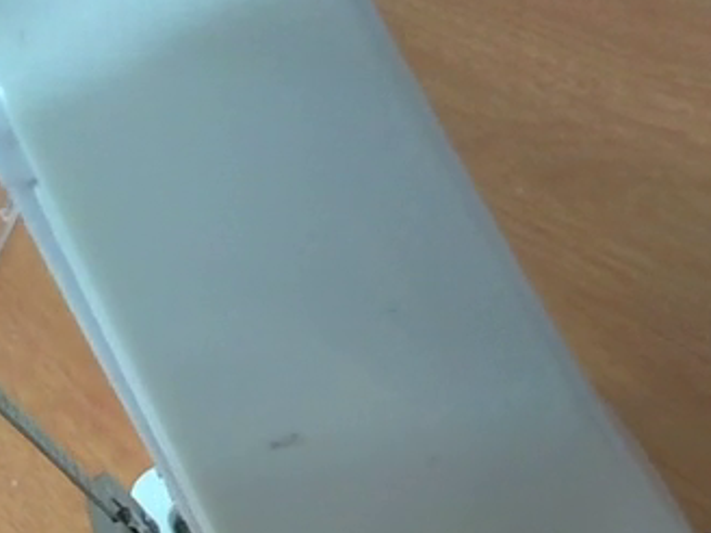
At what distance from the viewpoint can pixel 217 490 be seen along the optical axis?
0.106 meters

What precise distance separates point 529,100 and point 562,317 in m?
0.096

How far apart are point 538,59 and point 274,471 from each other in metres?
0.261

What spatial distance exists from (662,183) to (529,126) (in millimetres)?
52

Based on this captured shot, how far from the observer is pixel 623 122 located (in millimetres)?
304

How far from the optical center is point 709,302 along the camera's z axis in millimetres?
253

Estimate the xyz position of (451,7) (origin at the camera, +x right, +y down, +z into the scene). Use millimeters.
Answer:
(40, -108, 363)

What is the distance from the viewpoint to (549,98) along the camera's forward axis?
1.045 feet

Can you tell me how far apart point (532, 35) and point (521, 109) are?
4.1cm

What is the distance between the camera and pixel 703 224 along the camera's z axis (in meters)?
0.270

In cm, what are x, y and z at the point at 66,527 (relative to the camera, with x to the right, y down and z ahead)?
(-8.9, 8.0, 25.3)

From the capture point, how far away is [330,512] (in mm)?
111

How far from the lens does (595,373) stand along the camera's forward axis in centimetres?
24.8

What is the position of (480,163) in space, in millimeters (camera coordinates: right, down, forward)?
(44, -36, 306)

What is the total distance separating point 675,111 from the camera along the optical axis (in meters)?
0.301

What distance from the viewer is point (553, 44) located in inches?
13.20
